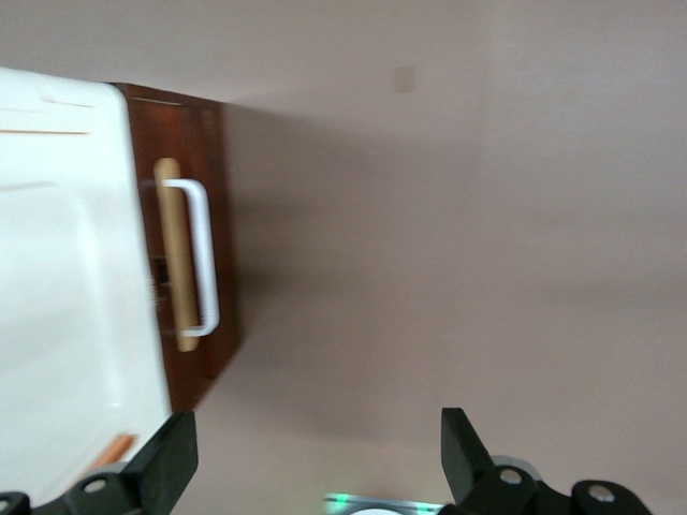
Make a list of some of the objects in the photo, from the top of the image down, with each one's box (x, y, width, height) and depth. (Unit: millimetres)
1. brown wooden cabinet: [116, 84, 124, 327]; 447 mm
2. orange wooden stick: [86, 433, 49, 39]; 350 mm

